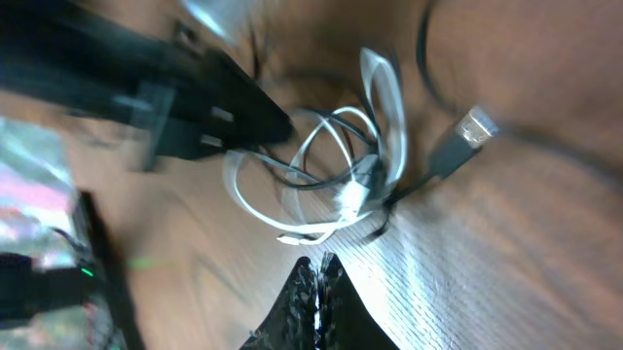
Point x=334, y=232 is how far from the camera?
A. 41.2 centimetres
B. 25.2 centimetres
B
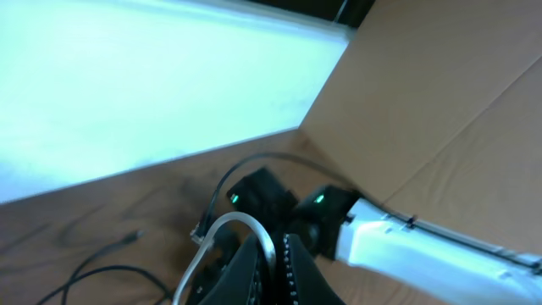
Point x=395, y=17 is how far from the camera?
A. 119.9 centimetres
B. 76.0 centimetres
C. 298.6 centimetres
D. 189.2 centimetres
B
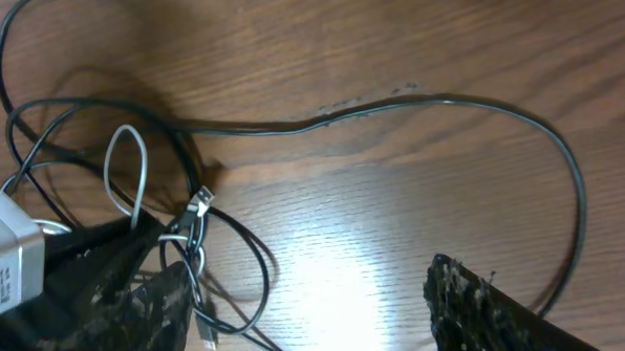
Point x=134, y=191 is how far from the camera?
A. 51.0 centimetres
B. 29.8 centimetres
B
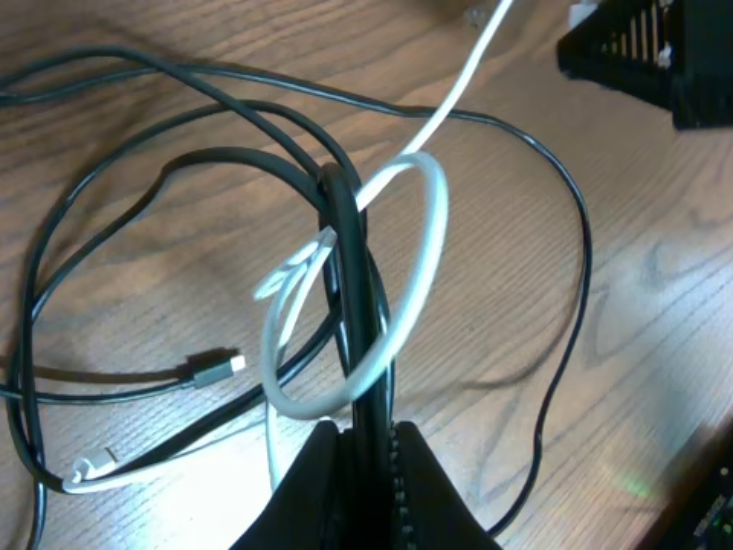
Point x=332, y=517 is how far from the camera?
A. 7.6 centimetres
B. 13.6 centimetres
A
